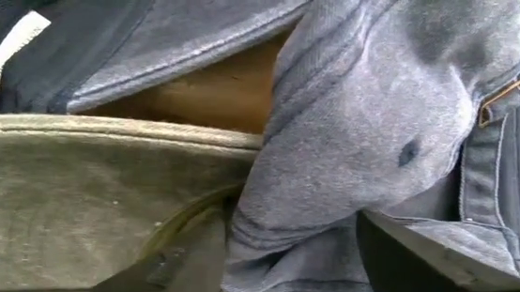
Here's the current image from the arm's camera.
required lateral move for the olive-green cap brim @ (65,203)	Left
Image up/down needed from the tool axis for the olive-green cap brim @ (65,203)	Up
